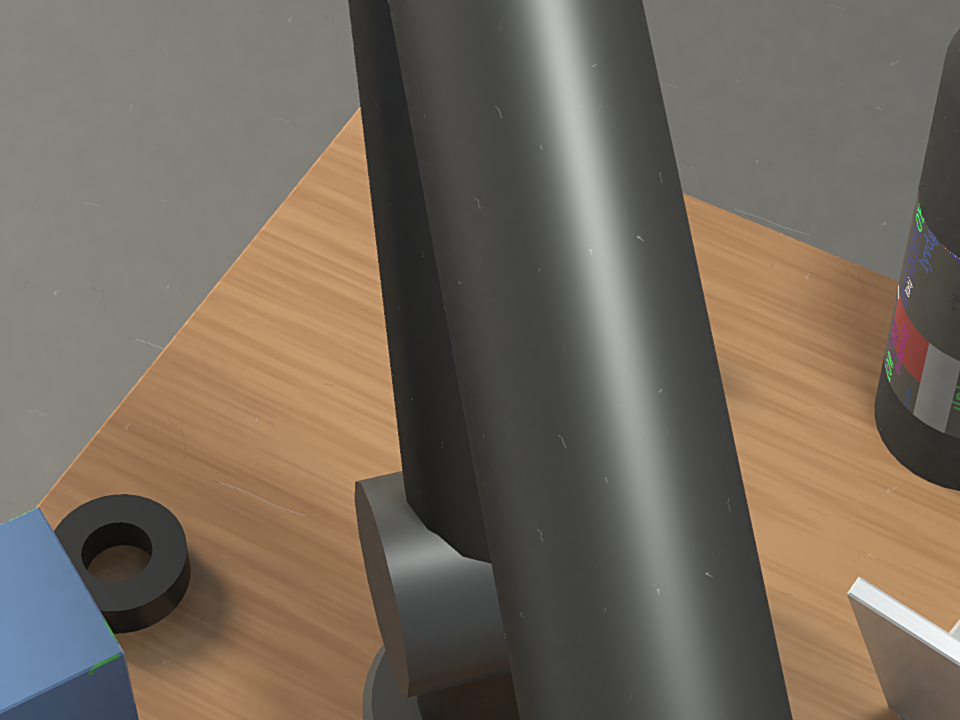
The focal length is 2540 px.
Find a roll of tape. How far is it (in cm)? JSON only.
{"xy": [138, 531], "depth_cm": 115.5}
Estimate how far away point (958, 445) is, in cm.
116.0
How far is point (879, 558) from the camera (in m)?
1.16
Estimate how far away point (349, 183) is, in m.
1.30
